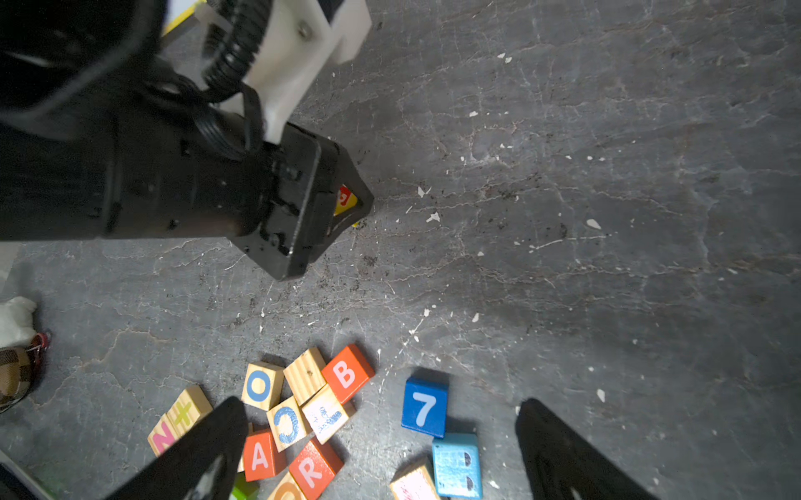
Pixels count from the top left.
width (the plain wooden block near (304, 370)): 3 cm
